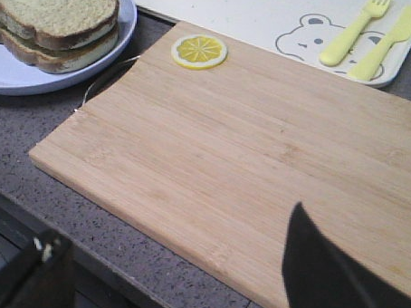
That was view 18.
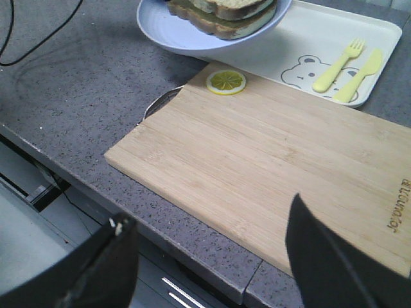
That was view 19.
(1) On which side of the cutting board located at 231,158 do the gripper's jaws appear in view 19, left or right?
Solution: left
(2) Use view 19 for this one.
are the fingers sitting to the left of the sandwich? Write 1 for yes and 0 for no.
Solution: 1
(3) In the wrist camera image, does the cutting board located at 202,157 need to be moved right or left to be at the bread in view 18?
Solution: left
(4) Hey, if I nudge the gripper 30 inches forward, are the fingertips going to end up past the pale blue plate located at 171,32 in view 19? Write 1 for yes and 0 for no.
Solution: 1
